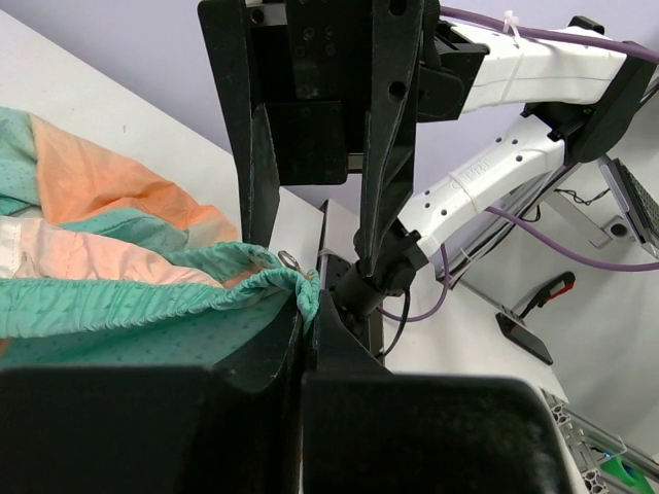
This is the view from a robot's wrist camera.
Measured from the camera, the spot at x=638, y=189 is 0.607 m away.
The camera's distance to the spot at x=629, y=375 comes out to 1.102 m.
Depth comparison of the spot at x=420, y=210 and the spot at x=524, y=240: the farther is the spot at x=524, y=240.
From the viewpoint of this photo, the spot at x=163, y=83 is 0.671 m away.
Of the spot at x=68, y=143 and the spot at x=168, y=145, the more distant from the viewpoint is the spot at x=168, y=145.
